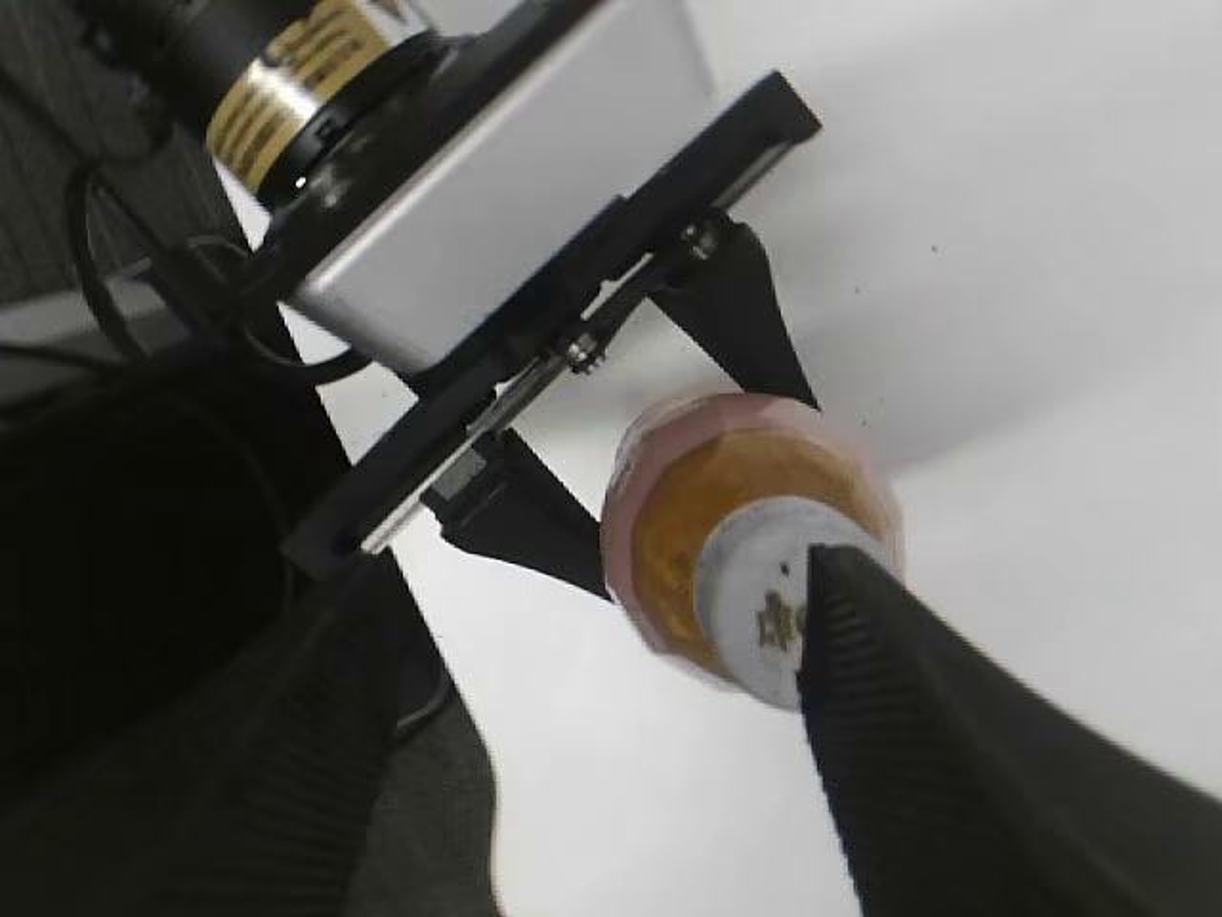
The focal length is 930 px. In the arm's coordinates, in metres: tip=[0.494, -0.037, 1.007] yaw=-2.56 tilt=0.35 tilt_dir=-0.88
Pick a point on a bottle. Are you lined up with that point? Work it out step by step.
Bottle: at (732, 482)
Where the gripper would land: (613, 530)
Gap right in the image ~ 0.022 m
Gap up in the image ~ 0.011 m
Image right, in the arm's axes = (cos(yaw), sin(yaw)) = (cos(-2.56), sin(-2.56)) = (-0.836, -0.549)
Image up, in the arm's axes = (-sin(yaw), cos(yaw)) = (0.549, -0.836)
Move = gap right * image right + gap up * image up = 0.022 * (-0.836, -0.549) + 0.011 * (0.549, -0.836) = (-0.012, -0.021) m
Goal = tip + move = (0.494, -0.037) + (-0.012, -0.021) = (0.482, -0.058) m
Distance to move = sqrt((-0.012)**2 + (-0.021)**2) = 0.024 m
Lined up (within 0.02 m)? 0.024 >= 0.02, so no
